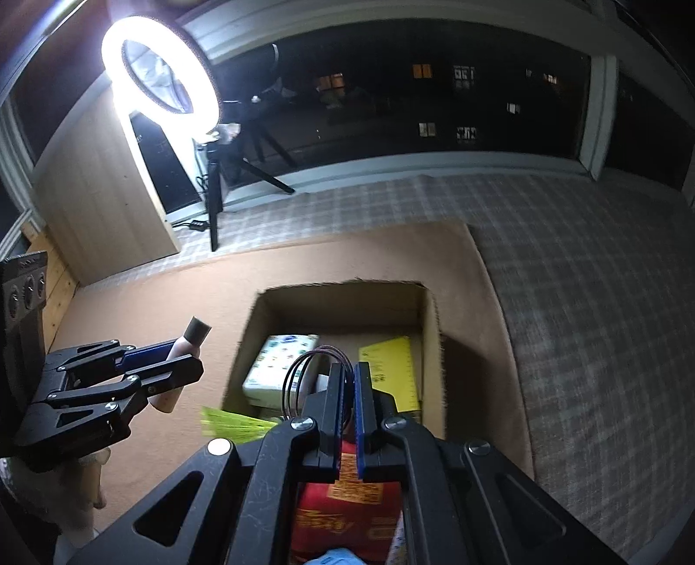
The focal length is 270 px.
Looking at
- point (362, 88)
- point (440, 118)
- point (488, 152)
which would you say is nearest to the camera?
point (362, 88)

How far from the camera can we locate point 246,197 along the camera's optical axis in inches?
20.66

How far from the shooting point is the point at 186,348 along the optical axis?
15.4 centimetres

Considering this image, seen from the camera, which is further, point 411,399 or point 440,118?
point 440,118

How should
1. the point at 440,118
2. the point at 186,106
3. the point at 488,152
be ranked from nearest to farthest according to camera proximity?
the point at 186,106, the point at 440,118, the point at 488,152

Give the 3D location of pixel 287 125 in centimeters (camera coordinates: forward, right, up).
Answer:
(43.4, -12.0, 34.6)

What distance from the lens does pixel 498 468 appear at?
0.173 ft

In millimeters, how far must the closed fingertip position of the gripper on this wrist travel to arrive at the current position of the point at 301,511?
116

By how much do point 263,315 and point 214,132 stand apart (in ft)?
1.066

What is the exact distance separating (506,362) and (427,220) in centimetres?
23.9

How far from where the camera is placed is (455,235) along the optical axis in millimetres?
342

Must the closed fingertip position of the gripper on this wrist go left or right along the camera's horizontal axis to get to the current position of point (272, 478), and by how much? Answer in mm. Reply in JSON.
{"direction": "left", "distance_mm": 20}

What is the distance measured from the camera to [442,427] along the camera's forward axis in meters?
0.156

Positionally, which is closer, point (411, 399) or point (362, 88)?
point (411, 399)

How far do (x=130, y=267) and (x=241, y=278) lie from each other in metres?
0.422

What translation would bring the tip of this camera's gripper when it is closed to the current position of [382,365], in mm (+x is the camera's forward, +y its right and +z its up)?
(122, 31, -24)

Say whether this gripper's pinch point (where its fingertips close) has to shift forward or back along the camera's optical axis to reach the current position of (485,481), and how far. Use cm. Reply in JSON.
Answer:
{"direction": "back", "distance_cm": 8.0}

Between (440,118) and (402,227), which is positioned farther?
(440,118)

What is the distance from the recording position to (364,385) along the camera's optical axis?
0.102 meters

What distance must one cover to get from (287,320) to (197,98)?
0.302m

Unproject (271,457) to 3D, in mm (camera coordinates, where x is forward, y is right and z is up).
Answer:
(61, -20, -41)

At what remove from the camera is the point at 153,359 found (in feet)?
0.476

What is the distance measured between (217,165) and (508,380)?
516 millimetres

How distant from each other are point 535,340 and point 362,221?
0.973ft

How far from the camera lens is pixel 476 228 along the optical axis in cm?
34.9

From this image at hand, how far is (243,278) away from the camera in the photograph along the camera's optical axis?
1.240 ft

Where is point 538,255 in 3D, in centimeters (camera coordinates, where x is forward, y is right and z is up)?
(29.8, 26.2, 6.3)
